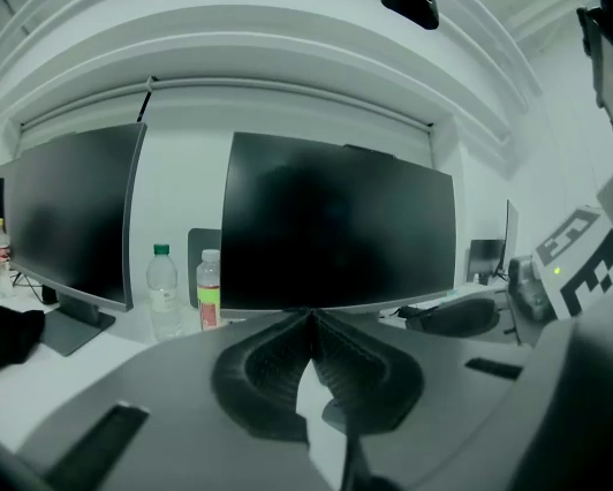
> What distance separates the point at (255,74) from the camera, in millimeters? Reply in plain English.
From the viewpoint of this photo, the point at (255,74) is 603 millimeters away.
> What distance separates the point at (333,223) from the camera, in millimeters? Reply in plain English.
From the viewpoint of this photo, the point at (333,223) is 291 millimeters away.
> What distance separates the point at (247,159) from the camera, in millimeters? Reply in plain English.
From the viewpoint of this photo, the point at (247,159) is 256 millimeters away.
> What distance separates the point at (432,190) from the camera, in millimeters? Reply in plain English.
From the viewpoint of this photo, the point at (432,190) is 342 millimeters away.
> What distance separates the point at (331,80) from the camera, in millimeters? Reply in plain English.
From the viewpoint of this photo, the point at (331,80) is 644 millimeters away.
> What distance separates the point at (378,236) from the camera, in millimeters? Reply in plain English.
From the viewpoint of this photo, the point at (378,236) is 312 millimeters away.
